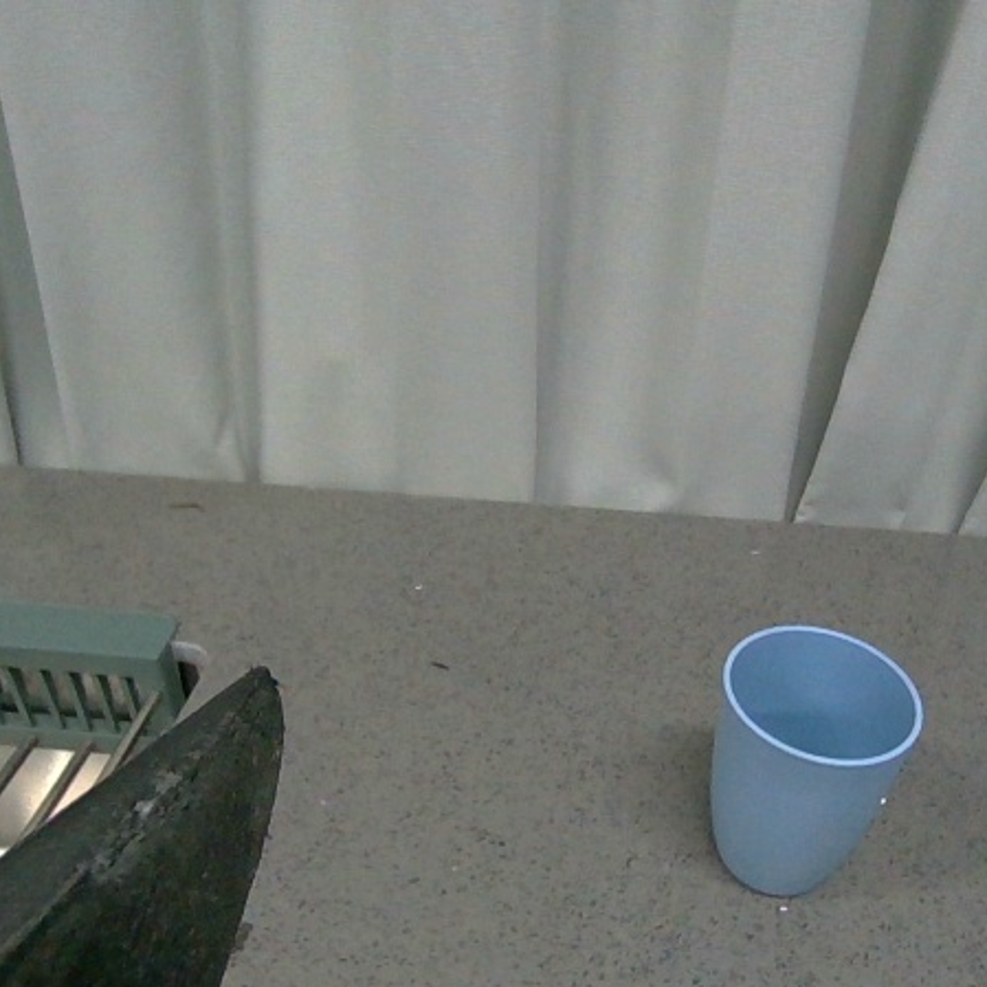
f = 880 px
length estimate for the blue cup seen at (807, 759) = 12 cm
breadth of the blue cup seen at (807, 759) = 7 cm
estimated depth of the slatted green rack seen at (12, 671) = 49 cm
